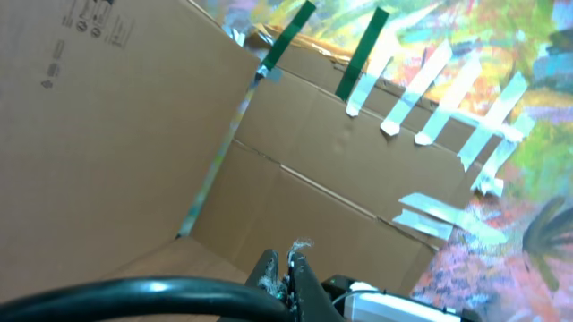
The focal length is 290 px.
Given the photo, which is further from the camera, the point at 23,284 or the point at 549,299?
the point at 549,299

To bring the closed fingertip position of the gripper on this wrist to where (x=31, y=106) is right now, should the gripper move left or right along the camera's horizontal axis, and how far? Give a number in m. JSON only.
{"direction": "left", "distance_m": 0.382}

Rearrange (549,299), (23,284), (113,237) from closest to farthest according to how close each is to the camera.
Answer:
1. (23,284)
2. (113,237)
3. (549,299)

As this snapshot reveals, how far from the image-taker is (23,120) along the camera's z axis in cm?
43.1

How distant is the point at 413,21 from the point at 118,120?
926 mm

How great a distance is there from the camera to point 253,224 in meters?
1.104

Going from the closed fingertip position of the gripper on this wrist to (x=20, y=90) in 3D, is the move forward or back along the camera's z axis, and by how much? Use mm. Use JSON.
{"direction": "forward", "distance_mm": 313}

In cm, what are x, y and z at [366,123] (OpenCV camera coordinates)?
(26.9, -12.8, 98.5)

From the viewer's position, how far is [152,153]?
29.11 inches

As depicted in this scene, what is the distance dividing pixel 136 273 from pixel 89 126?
1.740 feet

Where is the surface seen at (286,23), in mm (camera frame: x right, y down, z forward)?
(-4, -493, 1035)

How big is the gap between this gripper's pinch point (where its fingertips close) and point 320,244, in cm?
99.5

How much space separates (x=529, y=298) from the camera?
0.903 meters

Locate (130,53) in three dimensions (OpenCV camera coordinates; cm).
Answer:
(-29.1, -20.2, 53.6)

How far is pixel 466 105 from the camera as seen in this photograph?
922 mm

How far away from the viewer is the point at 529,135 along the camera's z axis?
0.882m

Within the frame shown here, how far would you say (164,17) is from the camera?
56.4cm

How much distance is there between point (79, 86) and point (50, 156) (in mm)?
134

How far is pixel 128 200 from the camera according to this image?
2.441ft

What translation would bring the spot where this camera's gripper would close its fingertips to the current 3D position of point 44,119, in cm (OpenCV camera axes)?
(-38.4, -10.1, 36.1)

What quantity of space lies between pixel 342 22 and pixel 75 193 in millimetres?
924

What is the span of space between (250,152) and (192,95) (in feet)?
1.201

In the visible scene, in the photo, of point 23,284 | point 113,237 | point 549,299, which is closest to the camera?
point 23,284

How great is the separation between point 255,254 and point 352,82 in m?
0.721

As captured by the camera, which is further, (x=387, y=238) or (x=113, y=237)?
(x=387, y=238)

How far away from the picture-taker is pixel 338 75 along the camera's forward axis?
99.9 centimetres

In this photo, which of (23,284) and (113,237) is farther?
(113,237)
